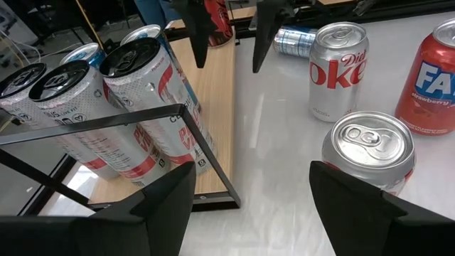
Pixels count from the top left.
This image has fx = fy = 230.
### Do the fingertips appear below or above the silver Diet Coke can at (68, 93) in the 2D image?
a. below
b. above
a. below

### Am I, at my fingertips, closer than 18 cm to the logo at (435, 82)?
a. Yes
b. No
b. No

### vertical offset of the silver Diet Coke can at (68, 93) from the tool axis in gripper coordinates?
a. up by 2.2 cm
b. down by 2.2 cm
a. up by 2.2 cm

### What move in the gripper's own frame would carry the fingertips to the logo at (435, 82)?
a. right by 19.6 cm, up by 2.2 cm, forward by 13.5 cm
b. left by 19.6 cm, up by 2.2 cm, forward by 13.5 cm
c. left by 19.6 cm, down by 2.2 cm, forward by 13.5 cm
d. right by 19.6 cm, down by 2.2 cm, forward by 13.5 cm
a. right by 19.6 cm, up by 2.2 cm, forward by 13.5 cm

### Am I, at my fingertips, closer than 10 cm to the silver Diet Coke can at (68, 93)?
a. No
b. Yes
a. No

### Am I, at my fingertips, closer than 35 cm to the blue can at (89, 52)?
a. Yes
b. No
a. Yes

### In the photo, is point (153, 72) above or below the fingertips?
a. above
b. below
a. above

